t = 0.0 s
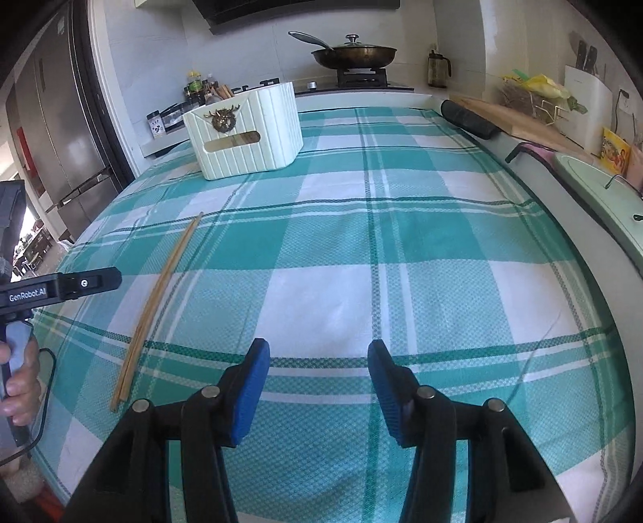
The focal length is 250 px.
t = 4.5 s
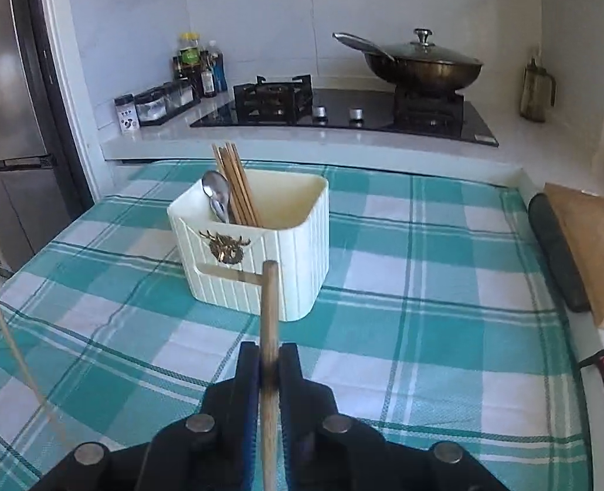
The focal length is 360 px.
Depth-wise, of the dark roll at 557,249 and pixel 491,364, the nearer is pixel 491,364.
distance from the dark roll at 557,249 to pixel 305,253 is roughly 0.35 metres
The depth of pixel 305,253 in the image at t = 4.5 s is 0.36 metres.
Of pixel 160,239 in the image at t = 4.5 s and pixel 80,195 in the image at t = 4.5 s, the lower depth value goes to pixel 160,239 in the image at t = 4.5 s.
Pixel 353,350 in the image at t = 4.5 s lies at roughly 0.36 metres from the camera.
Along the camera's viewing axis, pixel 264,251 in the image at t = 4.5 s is 0.35 metres out.
